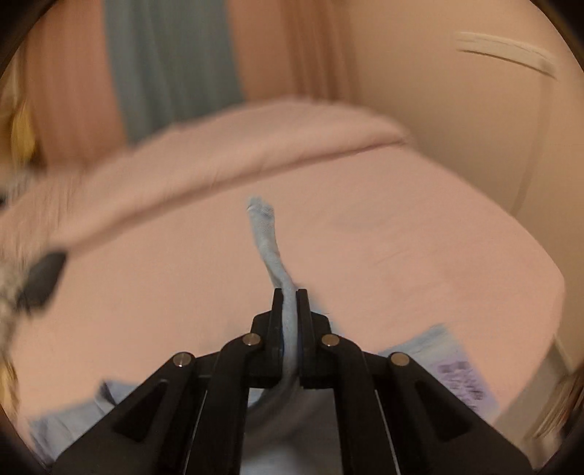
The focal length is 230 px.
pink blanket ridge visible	Yes
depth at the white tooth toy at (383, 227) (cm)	Not found
